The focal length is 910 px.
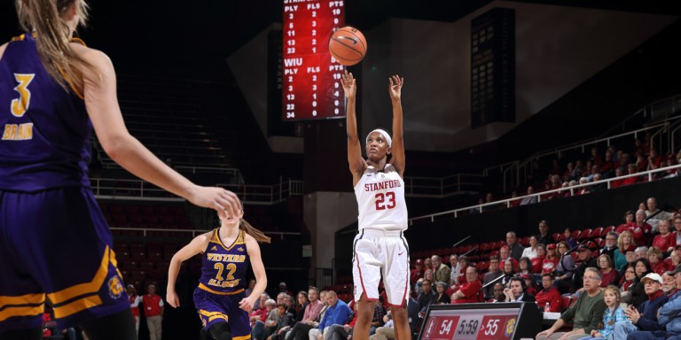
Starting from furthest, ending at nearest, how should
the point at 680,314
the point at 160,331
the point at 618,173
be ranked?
1. the point at 160,331
2. the point at 618,173
3. the point at 680,314

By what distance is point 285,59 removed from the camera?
18953mm

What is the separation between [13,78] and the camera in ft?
8.59

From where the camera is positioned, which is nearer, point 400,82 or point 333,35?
point 400,82

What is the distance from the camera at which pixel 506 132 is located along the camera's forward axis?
79.8 feet

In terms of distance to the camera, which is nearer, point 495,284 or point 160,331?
point 495,284

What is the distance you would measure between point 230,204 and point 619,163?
16.3m

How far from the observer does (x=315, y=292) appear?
51.9 ft

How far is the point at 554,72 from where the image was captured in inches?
977

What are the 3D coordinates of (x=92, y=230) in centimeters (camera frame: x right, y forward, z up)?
(-71, 260, -17)

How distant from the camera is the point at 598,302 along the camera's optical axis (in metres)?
10.1

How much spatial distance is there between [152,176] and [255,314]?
15.5m

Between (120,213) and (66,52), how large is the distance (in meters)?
22.7

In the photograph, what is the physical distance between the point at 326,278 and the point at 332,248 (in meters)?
0.93

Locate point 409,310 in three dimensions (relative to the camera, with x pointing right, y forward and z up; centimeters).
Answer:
(104, 1375, -213)

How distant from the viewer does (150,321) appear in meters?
20.6

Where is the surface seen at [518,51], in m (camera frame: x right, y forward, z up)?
(4.81, 24.48, 3.20)

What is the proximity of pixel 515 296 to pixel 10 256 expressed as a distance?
33.0 ft

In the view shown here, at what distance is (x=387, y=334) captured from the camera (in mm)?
13141

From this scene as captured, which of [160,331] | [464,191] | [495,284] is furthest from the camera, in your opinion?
[464,191]

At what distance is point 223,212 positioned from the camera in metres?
2.58

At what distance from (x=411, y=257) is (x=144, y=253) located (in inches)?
273

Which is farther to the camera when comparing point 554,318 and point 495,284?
point 495,284
